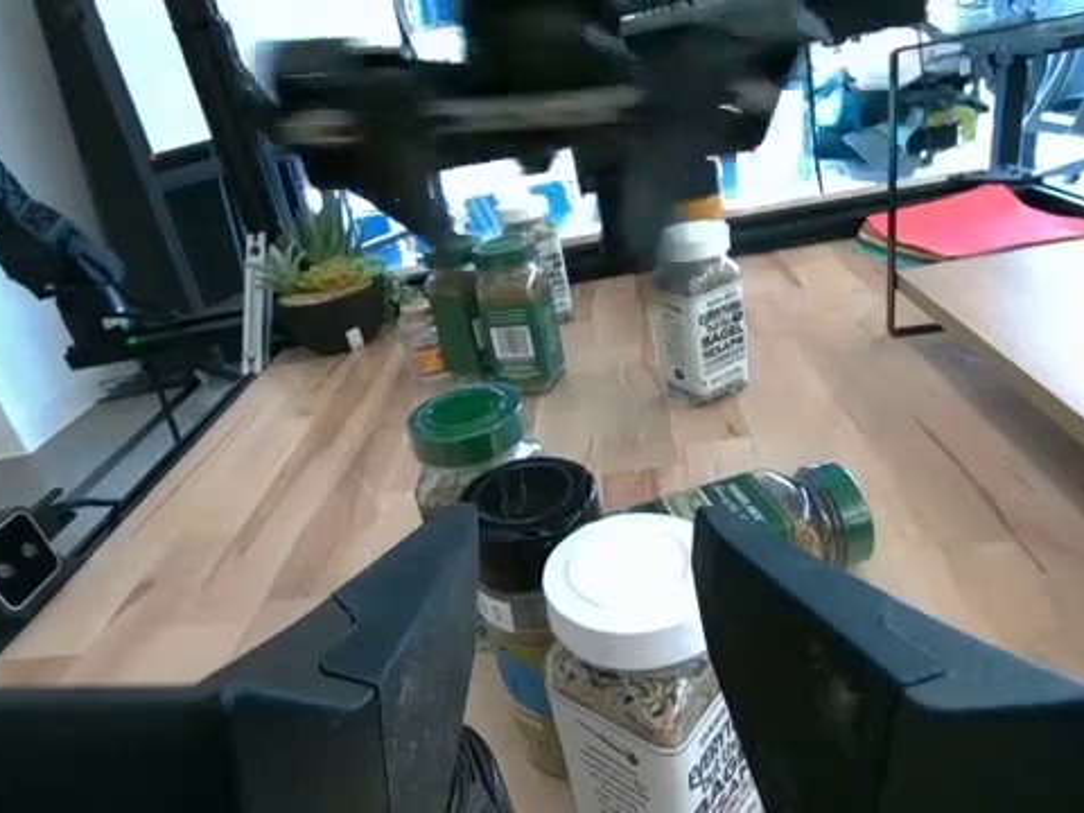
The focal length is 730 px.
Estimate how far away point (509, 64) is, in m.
0.242
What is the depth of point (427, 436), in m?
0.267
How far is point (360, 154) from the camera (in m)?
0.243
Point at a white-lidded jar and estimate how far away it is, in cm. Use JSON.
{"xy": [520, 206], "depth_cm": 60.0}
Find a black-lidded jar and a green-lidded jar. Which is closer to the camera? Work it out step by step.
Black-lidded jar: at (536, 497), depth ≈ 22.2 cm
Green-lidded jar: at (470, 436), depth ≈ 26.1 cm
Depths: 22.2 < 26.1
Closer to the camera: black-lidded jar
